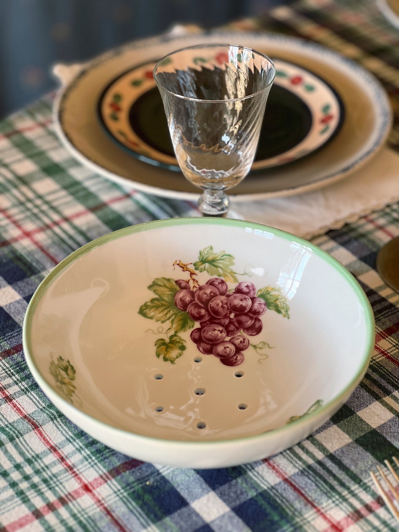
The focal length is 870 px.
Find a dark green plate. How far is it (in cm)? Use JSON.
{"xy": [279, 132], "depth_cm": 73.5}
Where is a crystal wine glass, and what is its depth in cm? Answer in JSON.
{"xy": [214, 114], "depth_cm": 57.9}
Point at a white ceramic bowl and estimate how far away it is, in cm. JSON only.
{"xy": [196, 386], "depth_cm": 53.7}
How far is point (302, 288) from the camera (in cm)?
56.1
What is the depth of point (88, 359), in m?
0.53
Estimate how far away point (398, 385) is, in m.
0.55
